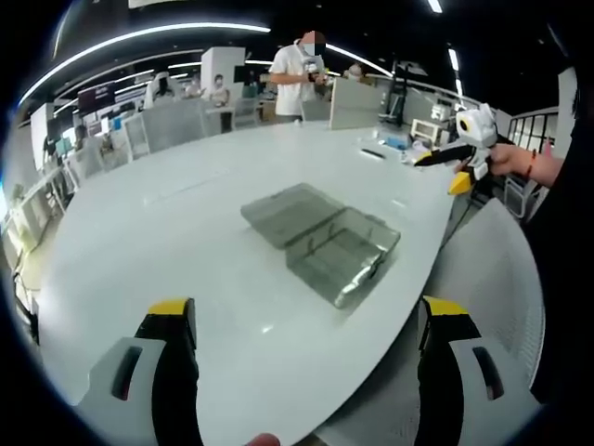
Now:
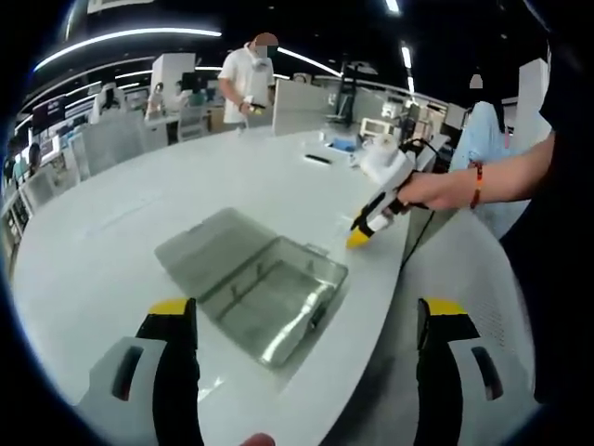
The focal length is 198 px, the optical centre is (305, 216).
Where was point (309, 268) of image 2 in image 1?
[369, 234]
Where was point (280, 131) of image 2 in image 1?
[336, 126]
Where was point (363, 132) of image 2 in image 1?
[413, 132]
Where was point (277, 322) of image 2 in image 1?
[341, 273]
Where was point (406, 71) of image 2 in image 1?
[454, 73]
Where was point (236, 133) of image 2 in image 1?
[295, 124]
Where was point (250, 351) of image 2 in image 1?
[319, 292]
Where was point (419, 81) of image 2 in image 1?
[467, 84]
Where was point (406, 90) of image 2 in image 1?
[455, 93]
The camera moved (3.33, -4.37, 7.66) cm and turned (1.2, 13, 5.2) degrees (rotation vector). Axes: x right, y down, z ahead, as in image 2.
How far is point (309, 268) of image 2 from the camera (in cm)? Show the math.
Same point in image 1: (369, 234)
Lens distortion: small
Without the rotation = (369, 234) rotated by (-1.2, -13, -5.2) degrees = (324, 234)
Parallax in y = 234 − 268 = -34 px
Pixels from centre = 234 − 216 = 18 px
Depth = (focal length × move down − pixels from centre × move ahead) ÷ parallax = (198 × (-4.37) − 18 × 7.66) ÷ (-34) = (-865.26 − 137.88) ÷ (-34) = -1003.14 ÷ (-34) = 29.5 cm
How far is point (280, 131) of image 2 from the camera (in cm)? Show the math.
Same point in image 1: (336, 126)
Lens distortion: too large to triangulate
Depth ≈ 116.3 cm
